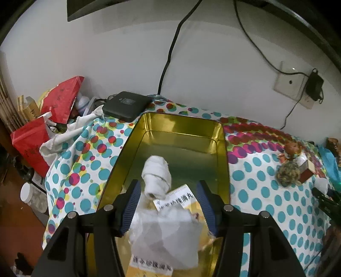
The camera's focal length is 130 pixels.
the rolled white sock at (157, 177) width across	3.7 cm
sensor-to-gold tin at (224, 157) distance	18.8 cm
